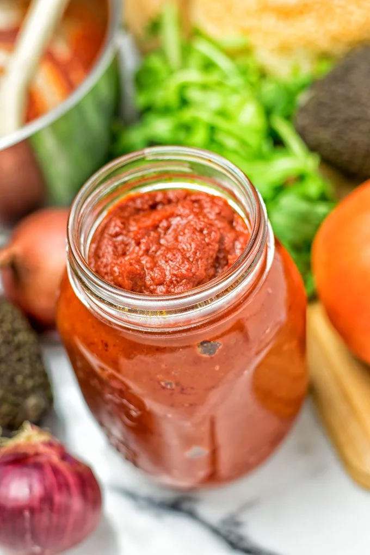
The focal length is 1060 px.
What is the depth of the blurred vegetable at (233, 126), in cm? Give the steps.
Edge pixels: (164, 10), (312, 297)
Real span ≈ 16.0 cm
Span in the image = √((312 - 164)² + (297 - 10)²) = 323 px
Depth = focal length · real span / span in the image = 1060 · 16.0 / 323 = 52.5 cm
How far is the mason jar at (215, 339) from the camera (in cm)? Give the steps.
Edge pixels: (181, 146), (181, 488)
Real span ≈ 12.3 cm
Span in the image = 488 - 146 = 342 px
Depth = focal length · real span / span in the image = 1060 · 12.3 / 342 = 38.1 cm
